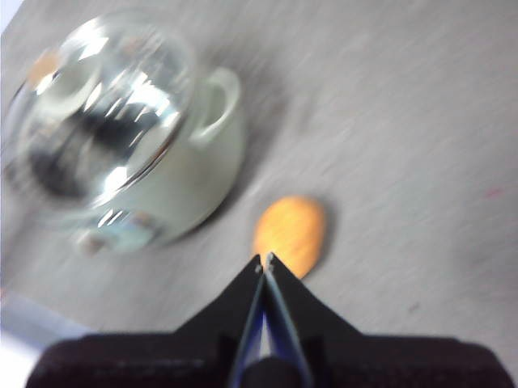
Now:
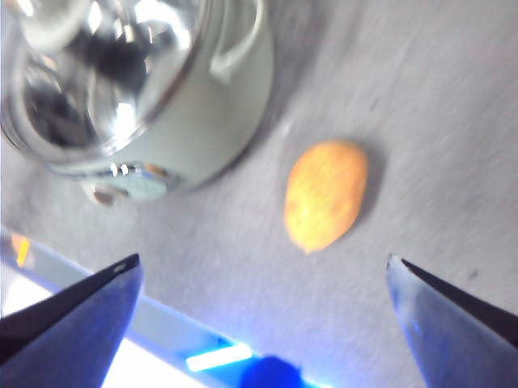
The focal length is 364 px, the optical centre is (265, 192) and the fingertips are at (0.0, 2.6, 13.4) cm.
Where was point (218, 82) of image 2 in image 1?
[196, 151]
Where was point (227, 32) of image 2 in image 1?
[207, 112]
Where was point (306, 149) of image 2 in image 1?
[271, 206]
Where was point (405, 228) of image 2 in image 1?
[356, 270]
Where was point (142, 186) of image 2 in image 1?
[131, 233]
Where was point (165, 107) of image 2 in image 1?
[152, 168]
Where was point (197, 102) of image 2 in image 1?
[180, 164]
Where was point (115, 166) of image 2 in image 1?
[109, 212]
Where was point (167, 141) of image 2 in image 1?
[155, 193]
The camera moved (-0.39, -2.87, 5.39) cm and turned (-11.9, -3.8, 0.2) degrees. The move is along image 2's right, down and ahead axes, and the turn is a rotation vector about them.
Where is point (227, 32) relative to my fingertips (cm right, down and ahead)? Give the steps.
Same point in image 1: (207, 112)
Lens distortion: small
With the camera's turn undone = (207, 112) rotated by (11.9, 3.8, -0.2) degrees = (228, 29)
Shift in y = 29 − 32 = -3 px, too small to triangulate
Estimated depth ≈ 26.8 cm
Right of the camera = (x − centre x) × depth / focal length = (227 − 265) × 26.8 / 364 = -2.8 cm
Down from the camera = (y − centre y) × depth / focal length = (32 − 192) × 26.8 / 364 = -11.8 cm
Offset = (right, down, depth) − fingertips = (-2.8, -11.8, 26.8) − (0.0, 2.6, 13.4) = (-2.8, -14.4, 13.4) cm
Between the fingers? no
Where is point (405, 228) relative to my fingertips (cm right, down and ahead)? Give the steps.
Same point in image 1: (356, 270)
Lens distortion: small
With the camera's turn undone = (356, 270) rotated by (11.9, 3.8, -0.2) degrees = (380, 194)
Shift in y = 194 − 228 = -34 px
Pixels from centre = 194 − 192 = 2 px
Depth = (focal length × move down − pixels from centre × move ahead) / shift = (364 × (-2.87) − 2 × 5.39) / (-34) = (-1044.68 − 10.78) / (-34) = -1055.46 / (-34) = 31.0 cm
Right of the camera = (x − centre x) × depth / focal length = (405 − 265) × 31.0 / 364 = 11.9 cm
Down from the camera = (y − centre y) × depth / focal length = (228 − 192) × 31.0 / 364 = 3.1 cm
Offset = (right, down, depth) − fingertips = (11.9, 3.1, 31.0) − (0.0, 2.6, 13.4) = (11.9, 0.5, 17.6) cm
Between the fingers? no
